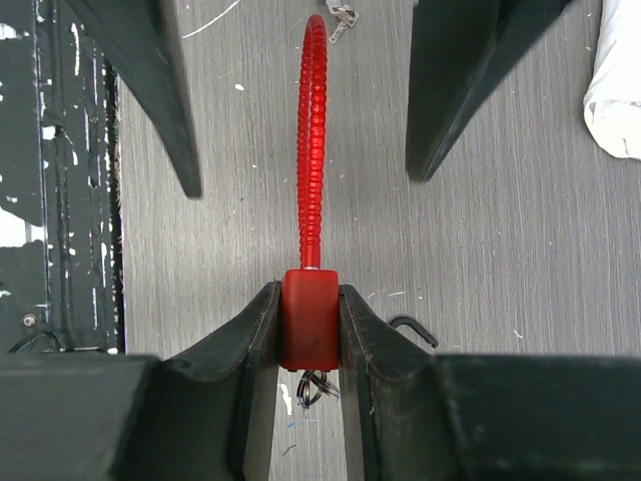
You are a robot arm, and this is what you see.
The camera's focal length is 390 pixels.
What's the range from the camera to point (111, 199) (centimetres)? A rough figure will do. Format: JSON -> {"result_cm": 38}
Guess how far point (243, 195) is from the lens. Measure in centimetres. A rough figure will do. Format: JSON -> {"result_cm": 39}
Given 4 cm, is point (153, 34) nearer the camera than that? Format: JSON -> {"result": false}
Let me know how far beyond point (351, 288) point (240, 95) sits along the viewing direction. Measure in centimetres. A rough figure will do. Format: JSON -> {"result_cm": 25}
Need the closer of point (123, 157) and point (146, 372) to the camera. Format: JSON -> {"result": "point (146, 372)"}
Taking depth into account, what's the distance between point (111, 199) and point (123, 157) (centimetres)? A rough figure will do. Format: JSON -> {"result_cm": 4}
